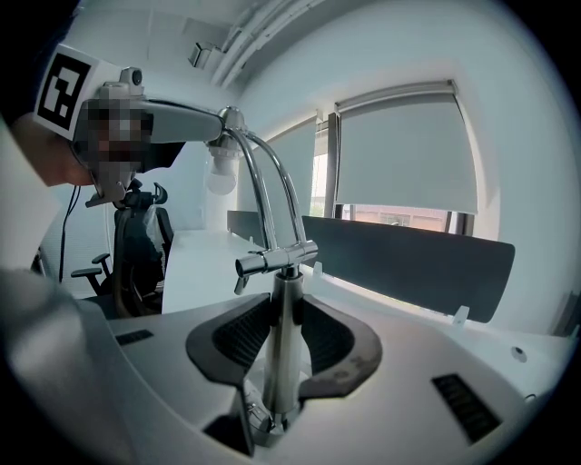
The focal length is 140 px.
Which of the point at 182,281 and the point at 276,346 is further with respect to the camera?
the point at 182,281

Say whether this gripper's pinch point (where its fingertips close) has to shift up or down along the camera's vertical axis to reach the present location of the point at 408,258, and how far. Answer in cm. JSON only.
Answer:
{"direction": "down", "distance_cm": 3.5}

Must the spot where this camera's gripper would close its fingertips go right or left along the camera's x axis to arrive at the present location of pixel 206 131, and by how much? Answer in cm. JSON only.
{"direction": "left", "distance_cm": 7.5}

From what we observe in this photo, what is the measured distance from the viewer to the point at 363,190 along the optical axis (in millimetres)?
668

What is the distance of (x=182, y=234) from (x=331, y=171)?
4.715 ft

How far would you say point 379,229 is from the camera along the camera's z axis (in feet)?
1.315

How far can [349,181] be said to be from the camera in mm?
719

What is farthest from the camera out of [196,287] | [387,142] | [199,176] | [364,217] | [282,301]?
[199,176]

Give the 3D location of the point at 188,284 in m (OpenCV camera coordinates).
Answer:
(-0.364, 0.199, 0.404)

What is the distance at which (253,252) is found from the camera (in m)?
0.864

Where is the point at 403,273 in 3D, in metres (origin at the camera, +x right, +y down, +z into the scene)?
(0.352, 0.139, 0.344)

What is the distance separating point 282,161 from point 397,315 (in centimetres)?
114.4

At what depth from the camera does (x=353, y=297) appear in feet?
1.411

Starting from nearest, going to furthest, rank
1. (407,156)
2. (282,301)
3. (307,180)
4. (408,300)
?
(282,301)
(408,300)
(407,156)
(307,180)

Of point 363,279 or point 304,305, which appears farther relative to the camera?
point 363,279

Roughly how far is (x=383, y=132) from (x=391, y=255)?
64.6 cm

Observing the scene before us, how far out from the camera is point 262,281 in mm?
513

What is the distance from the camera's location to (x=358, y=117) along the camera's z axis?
25.02 inches

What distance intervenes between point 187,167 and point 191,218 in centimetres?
62.6

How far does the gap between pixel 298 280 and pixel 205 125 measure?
161mm

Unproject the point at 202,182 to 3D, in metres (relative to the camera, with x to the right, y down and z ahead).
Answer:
(-1.090, -0.588, 1.492)

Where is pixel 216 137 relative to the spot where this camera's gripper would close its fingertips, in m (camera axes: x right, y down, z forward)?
(-0.071, -0.150, 0.013)

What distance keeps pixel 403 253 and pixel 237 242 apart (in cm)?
108.4

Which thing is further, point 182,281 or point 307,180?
point 307,180

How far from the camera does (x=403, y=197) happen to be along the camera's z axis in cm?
52.7

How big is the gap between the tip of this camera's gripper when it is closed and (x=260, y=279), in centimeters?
45.6

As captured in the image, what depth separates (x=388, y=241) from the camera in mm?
380
